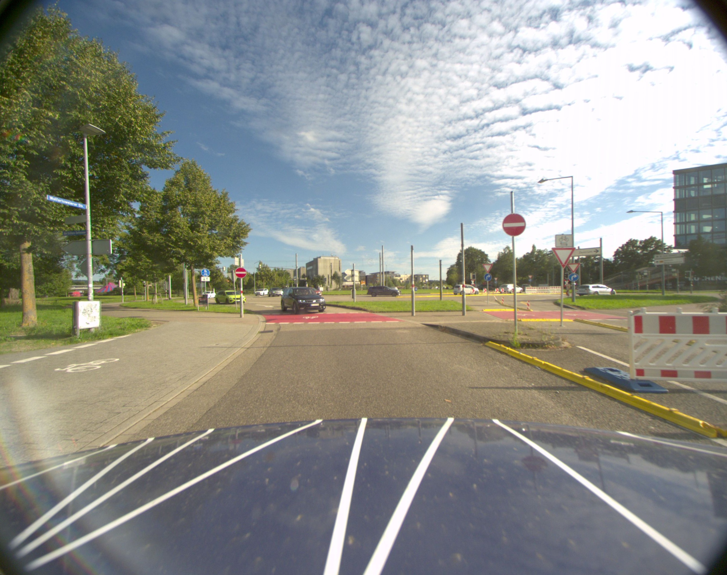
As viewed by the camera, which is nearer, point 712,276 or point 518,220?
point 518,220

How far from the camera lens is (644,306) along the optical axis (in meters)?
16.9

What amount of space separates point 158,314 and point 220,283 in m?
62.4

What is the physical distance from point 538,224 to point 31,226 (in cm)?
1664

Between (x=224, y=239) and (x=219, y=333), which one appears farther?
(x=224, y=239)

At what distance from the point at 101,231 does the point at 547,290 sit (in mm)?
53422

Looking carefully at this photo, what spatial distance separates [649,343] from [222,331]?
39.1 ft

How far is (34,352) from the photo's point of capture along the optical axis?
7.22 metres

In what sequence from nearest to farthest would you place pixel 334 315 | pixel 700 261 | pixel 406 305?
1. pixel 334 315
2. pixel 406 305
3. pixel 700 261

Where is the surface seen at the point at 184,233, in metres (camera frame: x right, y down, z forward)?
(-12.32, -3.86, 17.44)

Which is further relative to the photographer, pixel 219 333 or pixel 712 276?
pixel 712 276

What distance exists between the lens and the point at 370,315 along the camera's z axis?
14.5 meters

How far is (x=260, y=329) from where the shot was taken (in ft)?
35.7

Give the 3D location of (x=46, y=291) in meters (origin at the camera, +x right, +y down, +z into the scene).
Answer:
(-75.21, 0.30, 60.34)

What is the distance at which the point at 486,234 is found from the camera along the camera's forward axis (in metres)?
6.66

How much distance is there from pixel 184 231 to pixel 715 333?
73.5 feet

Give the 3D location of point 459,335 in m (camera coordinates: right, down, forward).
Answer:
(2.88, 1.37, 7.75)

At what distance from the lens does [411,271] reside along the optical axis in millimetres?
13050

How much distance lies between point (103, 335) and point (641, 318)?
71.5 ft

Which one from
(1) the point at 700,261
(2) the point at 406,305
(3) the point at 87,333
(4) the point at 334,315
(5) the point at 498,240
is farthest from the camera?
(1) the point at 700,261

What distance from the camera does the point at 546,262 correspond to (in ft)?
225

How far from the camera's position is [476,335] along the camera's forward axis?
292 inches

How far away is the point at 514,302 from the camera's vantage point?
898 inches
